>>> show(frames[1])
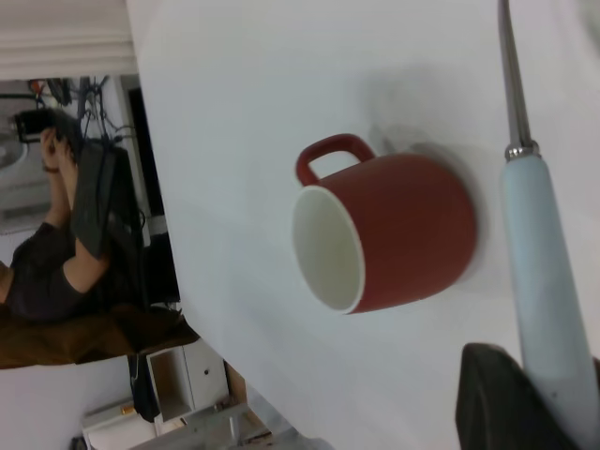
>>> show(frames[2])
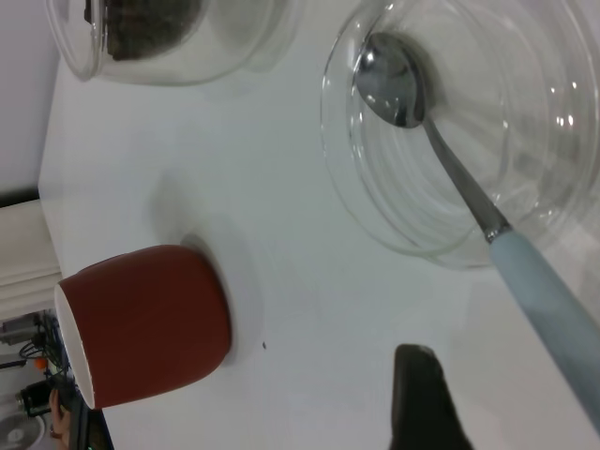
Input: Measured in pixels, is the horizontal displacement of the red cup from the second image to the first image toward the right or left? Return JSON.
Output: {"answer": "right"}
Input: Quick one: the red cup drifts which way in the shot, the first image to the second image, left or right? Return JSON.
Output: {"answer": "left"}
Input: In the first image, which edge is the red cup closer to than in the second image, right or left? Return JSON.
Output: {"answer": "right"}
